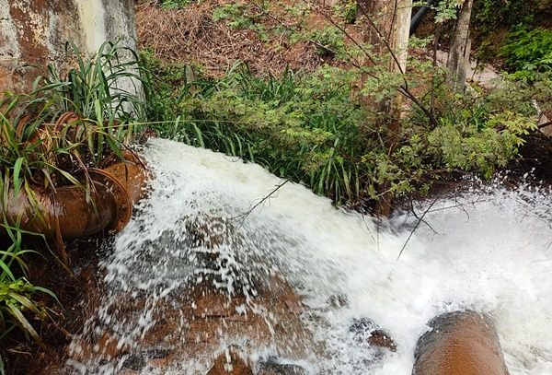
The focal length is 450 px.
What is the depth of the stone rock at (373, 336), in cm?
285.5
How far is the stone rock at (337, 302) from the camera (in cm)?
306.2
